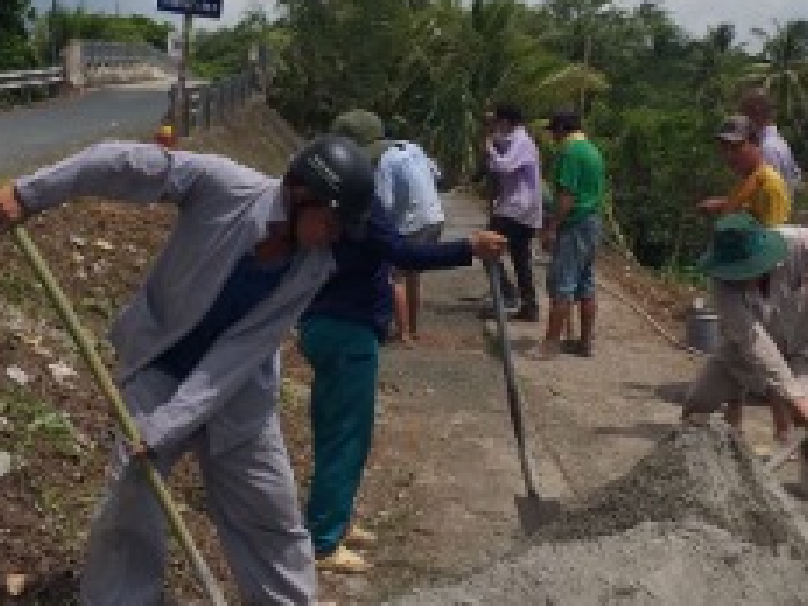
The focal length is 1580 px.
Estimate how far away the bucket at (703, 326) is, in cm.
1124.2
